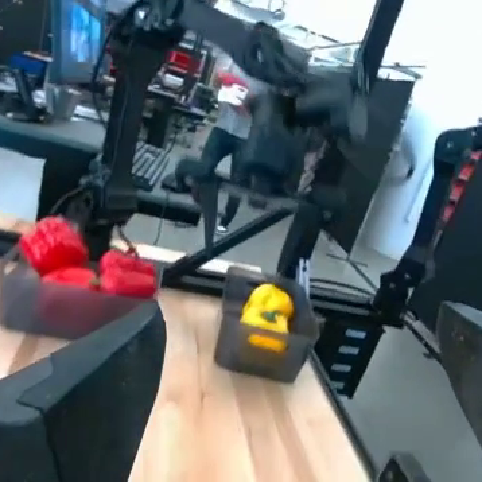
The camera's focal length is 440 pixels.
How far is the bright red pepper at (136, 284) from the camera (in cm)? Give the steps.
Physical size ≈ 7.2 cm
Opposite edges: (100, 280), (157, 287)
Apparent size = sqrt((157 - 100)^2 + (287 - 280)^2) = 57 px
Distance = focal length * physical size / apparent size = 440 * 7.2 / 57 = 55.6 cm
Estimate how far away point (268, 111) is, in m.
0.502
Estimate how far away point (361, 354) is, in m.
0.934
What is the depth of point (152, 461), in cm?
42.9
